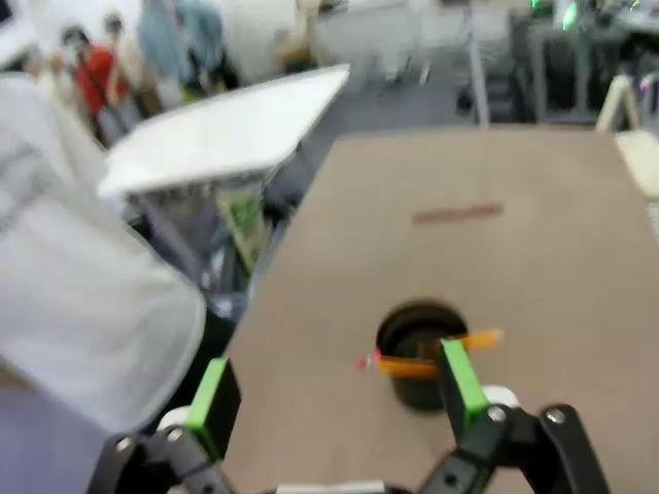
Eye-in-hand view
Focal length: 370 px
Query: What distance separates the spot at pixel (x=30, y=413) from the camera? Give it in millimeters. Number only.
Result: 1783
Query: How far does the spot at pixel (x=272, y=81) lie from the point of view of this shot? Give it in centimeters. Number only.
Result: 444
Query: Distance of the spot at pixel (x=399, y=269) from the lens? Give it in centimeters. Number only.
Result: 51
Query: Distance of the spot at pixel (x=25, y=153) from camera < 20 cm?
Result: No
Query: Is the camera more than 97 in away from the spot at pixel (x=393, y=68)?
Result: Yes
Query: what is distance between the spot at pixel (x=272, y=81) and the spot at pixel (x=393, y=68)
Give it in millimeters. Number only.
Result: 1861
